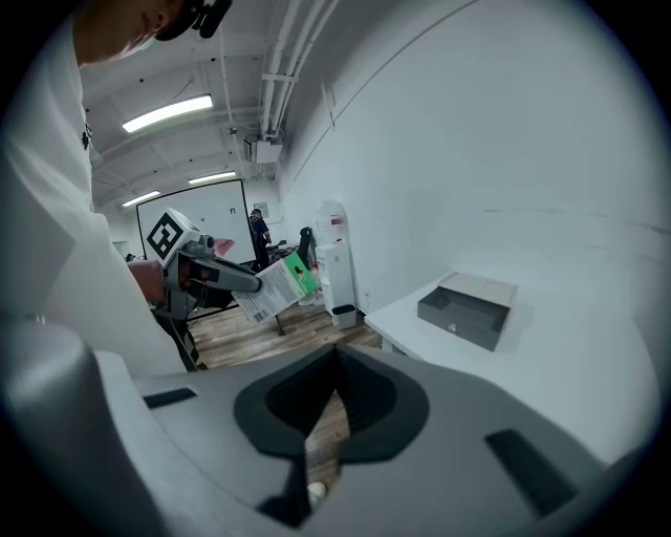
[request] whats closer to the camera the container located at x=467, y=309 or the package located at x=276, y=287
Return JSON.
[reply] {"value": "package"}
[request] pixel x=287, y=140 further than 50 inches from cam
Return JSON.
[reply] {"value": true}
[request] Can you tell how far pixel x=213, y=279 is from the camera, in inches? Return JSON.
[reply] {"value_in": 7.6}
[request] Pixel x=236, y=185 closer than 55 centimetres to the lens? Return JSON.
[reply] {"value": false}
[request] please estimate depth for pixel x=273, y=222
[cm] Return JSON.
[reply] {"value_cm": 459.6}
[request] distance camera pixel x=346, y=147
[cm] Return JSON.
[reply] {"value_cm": 126.2}
